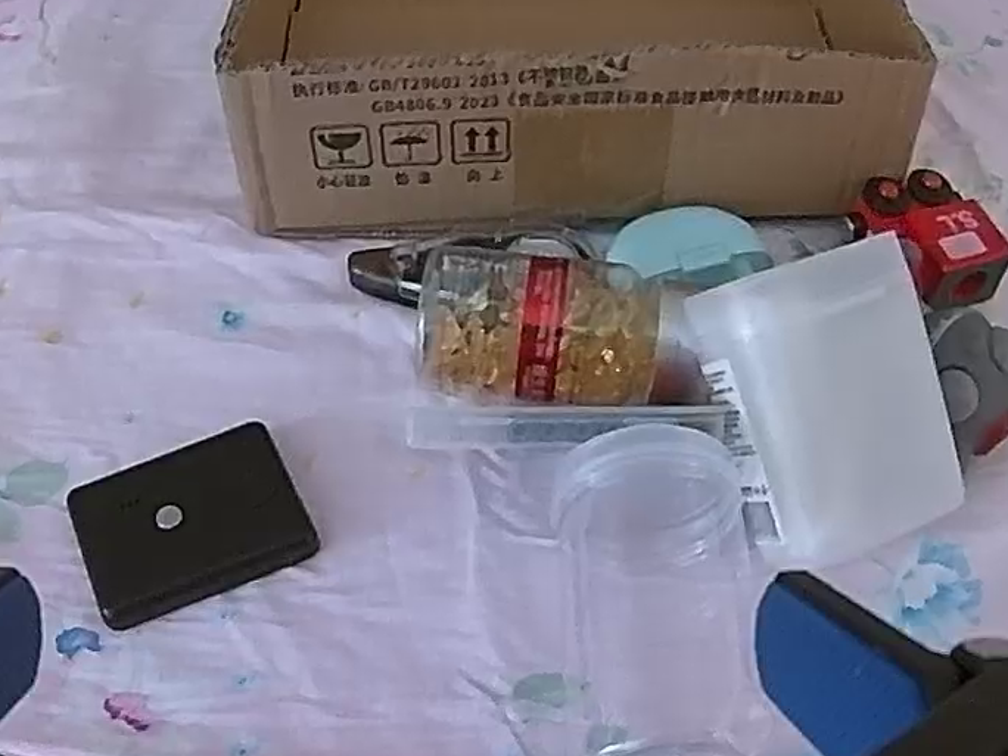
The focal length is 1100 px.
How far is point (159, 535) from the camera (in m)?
0.31
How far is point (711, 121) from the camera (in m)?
0.36
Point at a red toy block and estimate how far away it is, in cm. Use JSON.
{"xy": [945, 245], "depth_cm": 34.9}
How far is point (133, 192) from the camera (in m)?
0.42
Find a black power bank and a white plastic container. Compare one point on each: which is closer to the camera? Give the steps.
Black power bank: at (193, 525), depth ≈ 31.3 cm
White plastic container: at (834, 400), depth ≈ 27.9 cm
Comparison: 27.9 < 31.3
Closer: white plastic container
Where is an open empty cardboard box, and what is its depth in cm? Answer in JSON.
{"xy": [569, 134], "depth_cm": 36.5}
